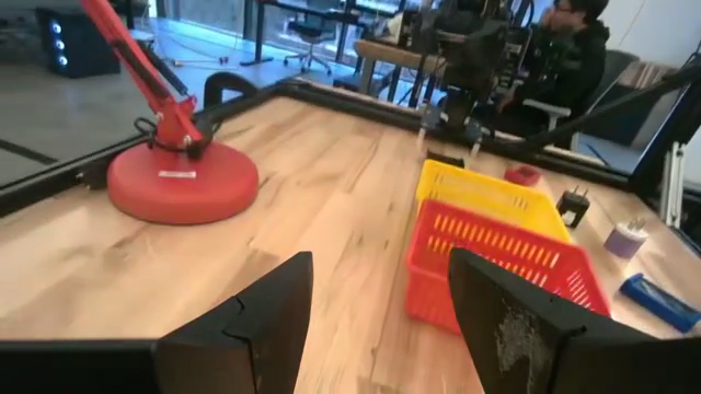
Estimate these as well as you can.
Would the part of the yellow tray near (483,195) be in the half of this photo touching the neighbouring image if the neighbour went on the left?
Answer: no
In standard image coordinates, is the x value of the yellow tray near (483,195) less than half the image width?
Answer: no
